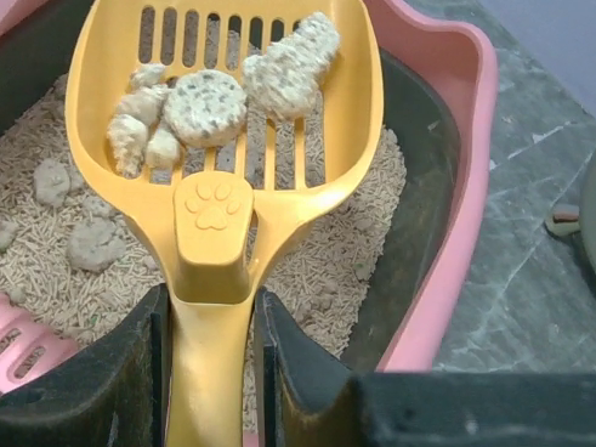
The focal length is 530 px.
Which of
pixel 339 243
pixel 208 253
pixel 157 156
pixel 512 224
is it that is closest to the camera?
pixel 208 253

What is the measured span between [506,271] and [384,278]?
130 mm

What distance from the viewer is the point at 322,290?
0.313 m

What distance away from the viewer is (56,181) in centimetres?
27.0

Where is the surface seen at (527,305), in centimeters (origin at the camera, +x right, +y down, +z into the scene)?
(16.1, 5.8, 39.2)

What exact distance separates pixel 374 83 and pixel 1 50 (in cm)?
19.5

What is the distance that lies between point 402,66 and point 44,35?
22.7 centimetres

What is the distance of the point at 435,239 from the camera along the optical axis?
0.971 ft

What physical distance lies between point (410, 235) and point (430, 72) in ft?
0.366

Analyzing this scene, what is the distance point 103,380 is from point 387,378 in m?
0.058

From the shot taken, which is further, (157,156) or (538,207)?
(538,207)

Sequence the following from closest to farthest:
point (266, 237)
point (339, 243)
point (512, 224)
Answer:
point (266, 237) → point (339, 243) → point (512, 224)

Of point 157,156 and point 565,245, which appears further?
point 565,245

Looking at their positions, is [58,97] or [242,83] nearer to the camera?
[242,83]

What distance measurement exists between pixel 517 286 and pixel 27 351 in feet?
1.092

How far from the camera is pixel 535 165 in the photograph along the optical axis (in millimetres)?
476

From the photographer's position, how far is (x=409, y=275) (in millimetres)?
296

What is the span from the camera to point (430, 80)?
361 mm

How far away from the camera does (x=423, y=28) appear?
1.096 feet

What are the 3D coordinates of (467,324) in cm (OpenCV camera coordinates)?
(11.1, 6.8, 36.3)

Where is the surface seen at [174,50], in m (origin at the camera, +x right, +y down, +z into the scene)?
(-0.048, -0.067, 0.200)

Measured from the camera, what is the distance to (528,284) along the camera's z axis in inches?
15.83

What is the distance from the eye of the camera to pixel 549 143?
1.640ft
